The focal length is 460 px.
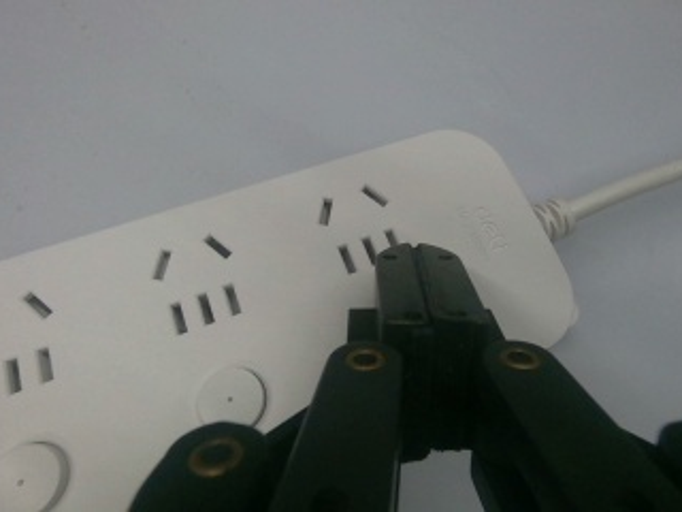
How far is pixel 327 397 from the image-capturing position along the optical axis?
6.4 centimetres

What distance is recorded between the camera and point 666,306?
14.8cm

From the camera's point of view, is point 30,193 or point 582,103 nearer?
point 30,193

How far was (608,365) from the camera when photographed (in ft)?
0.459

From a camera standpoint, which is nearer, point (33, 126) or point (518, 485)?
point (518, 485)

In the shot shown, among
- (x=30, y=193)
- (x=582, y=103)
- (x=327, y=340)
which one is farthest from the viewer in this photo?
(x=582, y=103)

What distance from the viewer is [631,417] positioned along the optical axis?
0.134 m

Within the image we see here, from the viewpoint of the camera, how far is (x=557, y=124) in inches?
6.85

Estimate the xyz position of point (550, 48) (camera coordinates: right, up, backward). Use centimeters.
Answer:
(8.8, 8.7, -18.8)

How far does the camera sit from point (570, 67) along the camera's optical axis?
0.607 ft

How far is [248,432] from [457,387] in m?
0.034

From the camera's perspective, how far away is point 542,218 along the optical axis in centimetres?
13.4

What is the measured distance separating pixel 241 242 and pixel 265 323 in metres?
0.022

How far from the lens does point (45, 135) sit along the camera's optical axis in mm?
162

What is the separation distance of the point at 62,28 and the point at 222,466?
7.50 inches

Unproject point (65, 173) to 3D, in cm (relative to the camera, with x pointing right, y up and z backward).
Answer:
(-9.2, 2.7, -15.7)

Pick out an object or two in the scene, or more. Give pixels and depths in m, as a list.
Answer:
- power strip (229, 286): 0.113 m

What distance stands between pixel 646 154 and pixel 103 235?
0.613 ft
